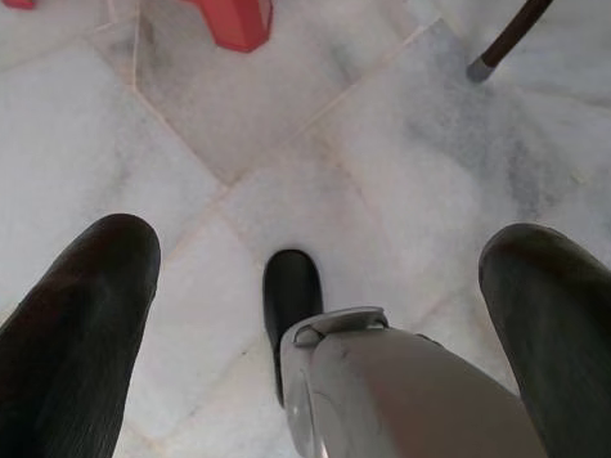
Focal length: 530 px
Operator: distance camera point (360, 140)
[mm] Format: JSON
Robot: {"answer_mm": 633}
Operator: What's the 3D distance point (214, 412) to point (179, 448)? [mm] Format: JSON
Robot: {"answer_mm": 61}
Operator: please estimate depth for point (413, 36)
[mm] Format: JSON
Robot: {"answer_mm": 642}
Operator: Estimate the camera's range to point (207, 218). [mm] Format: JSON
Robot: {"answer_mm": 622}
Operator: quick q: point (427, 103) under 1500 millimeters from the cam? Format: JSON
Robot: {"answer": true}
